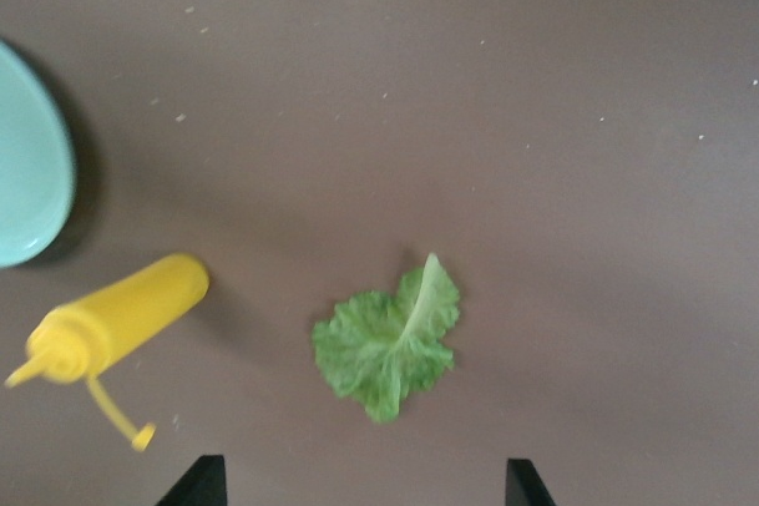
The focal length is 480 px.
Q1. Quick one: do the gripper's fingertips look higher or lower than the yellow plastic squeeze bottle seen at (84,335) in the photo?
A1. lower

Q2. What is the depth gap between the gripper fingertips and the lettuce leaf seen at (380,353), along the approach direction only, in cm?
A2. 25.1cm

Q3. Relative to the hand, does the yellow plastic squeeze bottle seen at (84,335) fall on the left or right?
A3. left

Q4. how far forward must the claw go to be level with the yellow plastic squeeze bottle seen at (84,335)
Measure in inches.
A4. 5.2in

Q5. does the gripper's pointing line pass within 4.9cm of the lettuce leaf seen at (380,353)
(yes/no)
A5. yes

